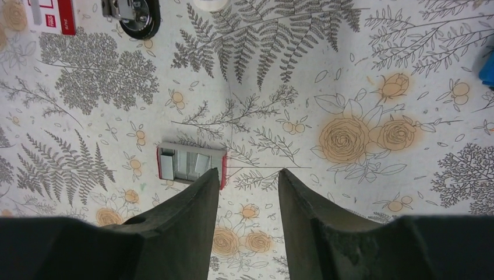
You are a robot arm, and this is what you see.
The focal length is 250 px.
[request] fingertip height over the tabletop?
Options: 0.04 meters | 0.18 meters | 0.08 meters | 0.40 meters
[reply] 0.08 meters
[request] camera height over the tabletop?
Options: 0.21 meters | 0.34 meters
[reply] 0.21 meters
